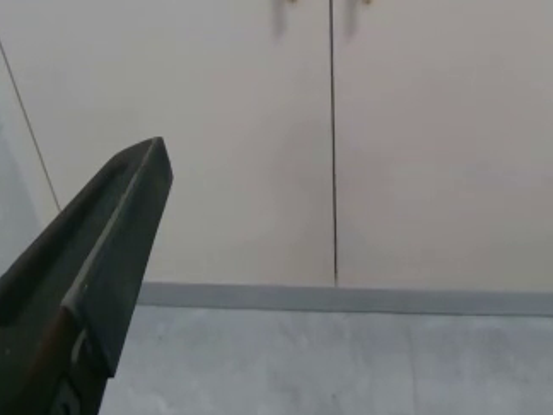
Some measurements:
[request] Give me the depth of the cabinet doors near (478,86).
[reply] 65.6 cm.
[request] Give me the depth of the grey floor near (374,374).
[reply] 90.5 cm.
[request] Give me the depth of the surface at (407,224).
[reply] 80.8 cm.
[request] Give me the depth of the surface at (463,57).
[reply] 63.6 cm.
[request] Give me the depth of the surface at (215,267).
[reply] 90.5 cm.
[request] Give me the depth of the surface at (137,2).
[reply] 64.6 cm.
[request] Please identify which of the surface at (362,303) and the surface at (82,17) is nearest the camera.
[reply] The surface at (82,17).
[request] the camera and the surface at (430,140) less than 50 cm apart? (Y/N)
[reply] N.
